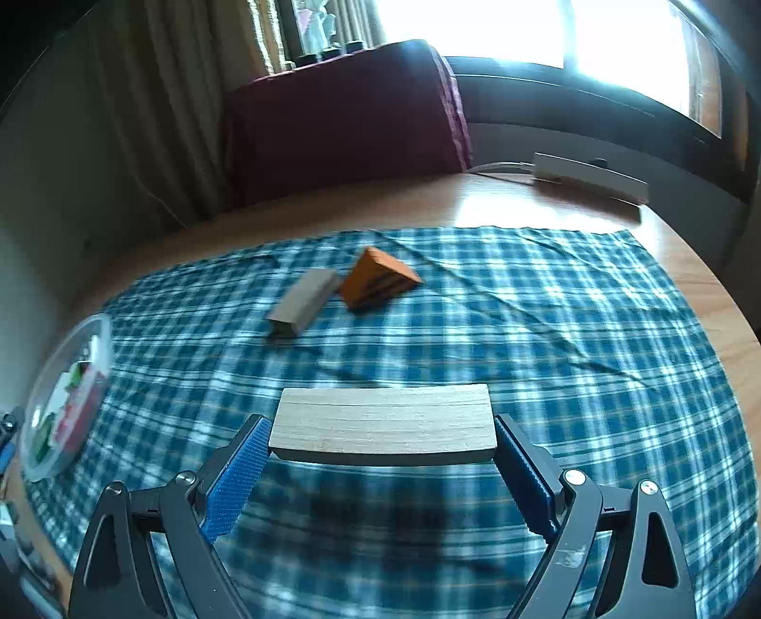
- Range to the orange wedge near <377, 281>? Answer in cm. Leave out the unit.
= 20.2
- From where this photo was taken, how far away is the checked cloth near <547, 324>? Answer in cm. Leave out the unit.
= 16.9
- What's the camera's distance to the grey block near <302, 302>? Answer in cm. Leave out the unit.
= 19.9
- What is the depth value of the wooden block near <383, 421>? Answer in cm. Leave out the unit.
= 10.7
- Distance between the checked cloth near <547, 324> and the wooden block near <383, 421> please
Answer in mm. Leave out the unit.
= 129
